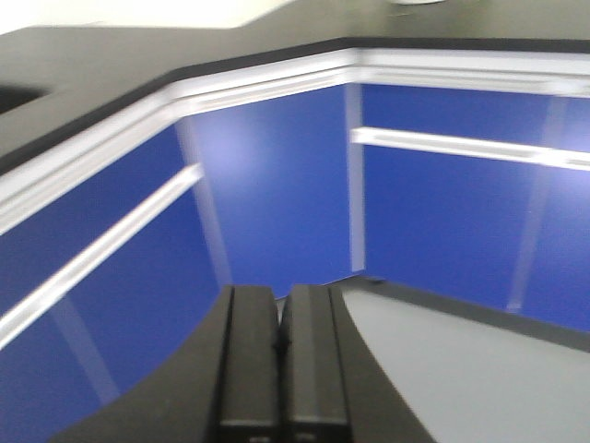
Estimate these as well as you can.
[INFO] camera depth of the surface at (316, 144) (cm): 101
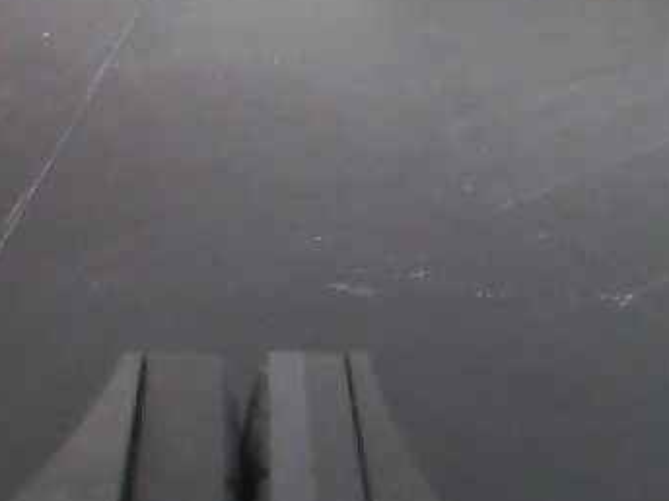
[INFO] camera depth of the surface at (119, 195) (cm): 41
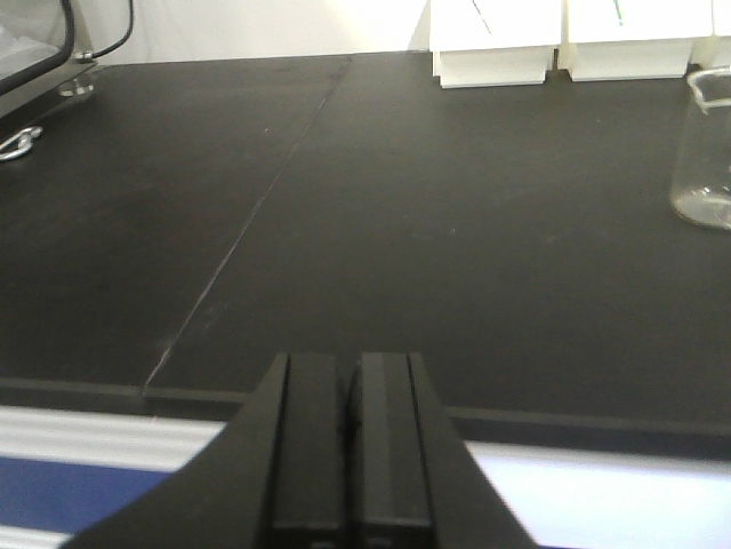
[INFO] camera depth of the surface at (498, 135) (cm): 59
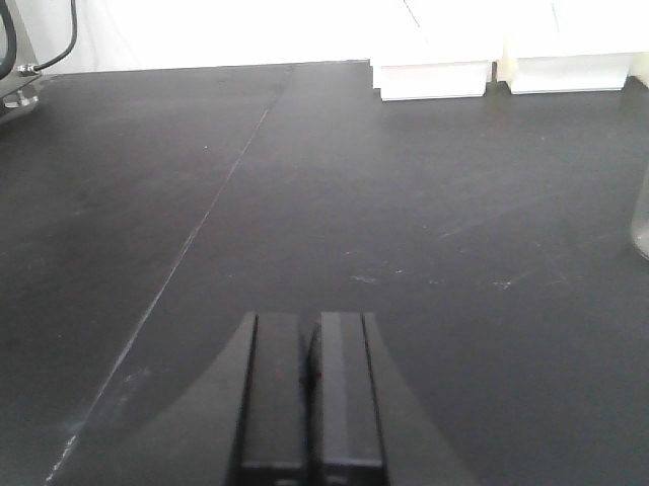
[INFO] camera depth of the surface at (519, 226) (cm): 38
